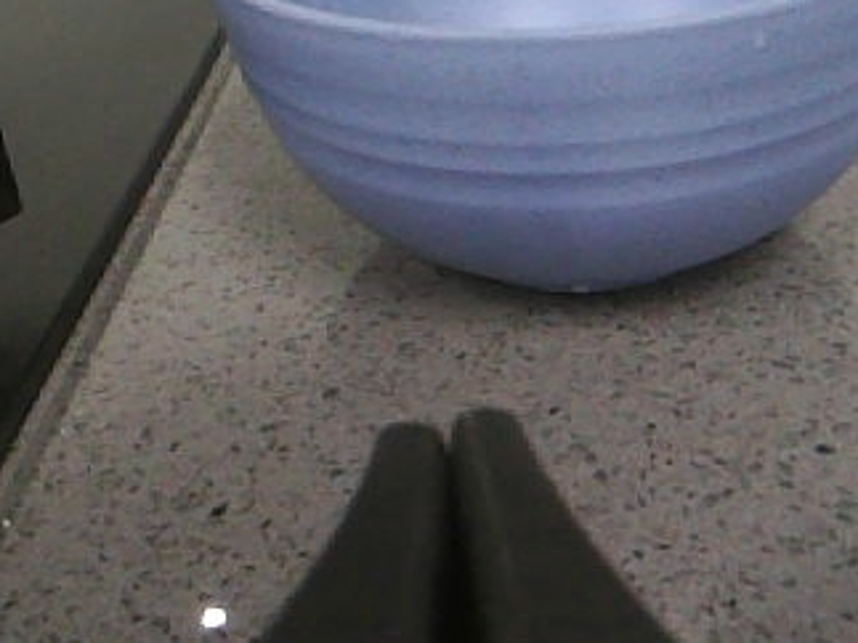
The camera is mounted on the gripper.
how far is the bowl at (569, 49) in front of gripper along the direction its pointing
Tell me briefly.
Something like 92 mm.
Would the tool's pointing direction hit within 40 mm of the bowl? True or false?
True
